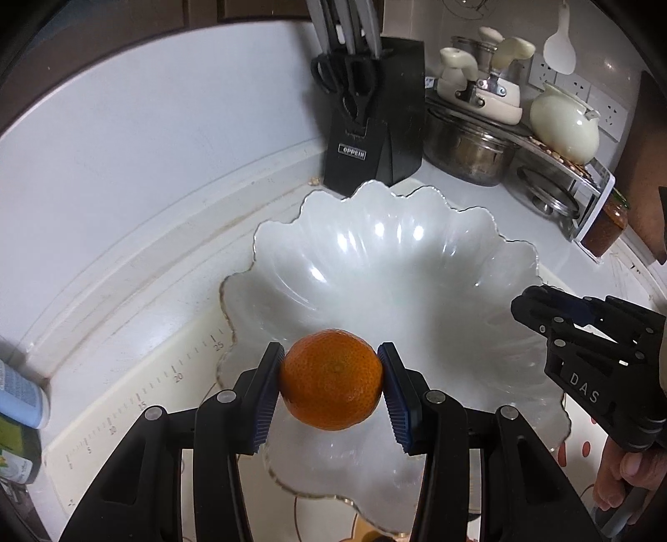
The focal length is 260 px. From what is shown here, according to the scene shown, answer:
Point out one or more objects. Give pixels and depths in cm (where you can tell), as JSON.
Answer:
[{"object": "steel pot", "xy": [471, 150], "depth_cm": 35.5}, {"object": "orange tangerine", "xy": [332, 380], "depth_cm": 9.1}, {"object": "cream kettle", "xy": [563, 125]}]

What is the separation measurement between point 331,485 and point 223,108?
1.105 feet

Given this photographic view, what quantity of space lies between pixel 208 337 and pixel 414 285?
0.665ft

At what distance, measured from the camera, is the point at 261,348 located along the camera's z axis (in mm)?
166

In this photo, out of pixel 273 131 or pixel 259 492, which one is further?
pixel 273 131

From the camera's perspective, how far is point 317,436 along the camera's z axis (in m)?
0.142

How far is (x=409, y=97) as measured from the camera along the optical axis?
243mm

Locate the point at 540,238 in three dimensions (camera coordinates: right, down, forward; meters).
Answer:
(0.358, -0.077, 0.324)

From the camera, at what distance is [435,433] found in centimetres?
6.0

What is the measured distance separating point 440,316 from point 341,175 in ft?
0.745

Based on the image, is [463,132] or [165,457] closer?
[165,457]

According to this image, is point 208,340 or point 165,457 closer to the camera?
point 165,457

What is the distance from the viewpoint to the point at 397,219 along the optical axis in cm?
24.7

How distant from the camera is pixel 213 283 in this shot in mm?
252

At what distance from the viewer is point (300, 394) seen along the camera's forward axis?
92 millimetres

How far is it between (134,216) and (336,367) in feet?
0.856

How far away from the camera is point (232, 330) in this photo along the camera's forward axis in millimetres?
153

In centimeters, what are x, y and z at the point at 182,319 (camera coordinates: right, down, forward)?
(-14.6, 3.6, 22.3)
